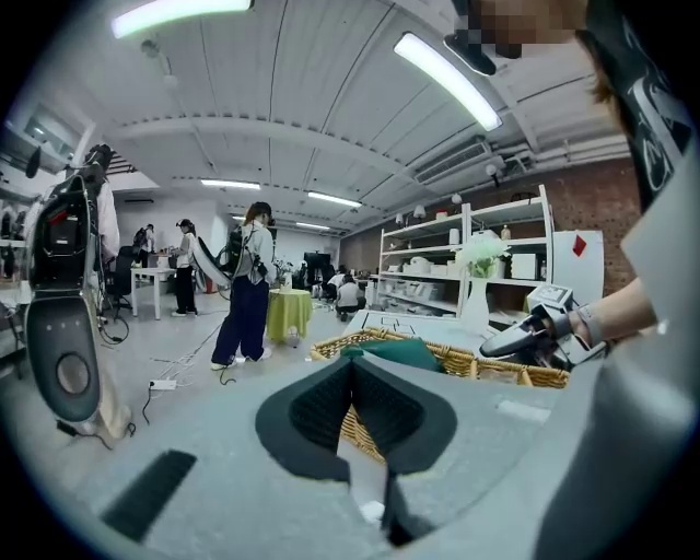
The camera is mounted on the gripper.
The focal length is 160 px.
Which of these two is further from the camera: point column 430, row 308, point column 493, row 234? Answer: point column 430, row 308
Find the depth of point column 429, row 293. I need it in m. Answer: 2.50
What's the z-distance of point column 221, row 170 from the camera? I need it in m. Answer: 2.65
